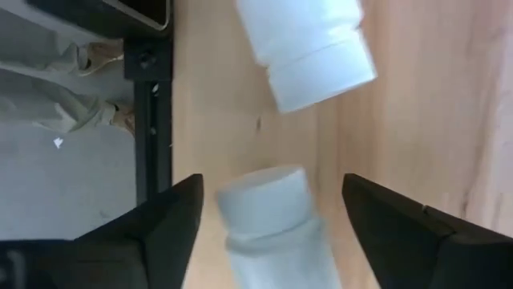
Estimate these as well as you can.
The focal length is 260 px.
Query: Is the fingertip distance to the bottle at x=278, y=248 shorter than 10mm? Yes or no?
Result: No.
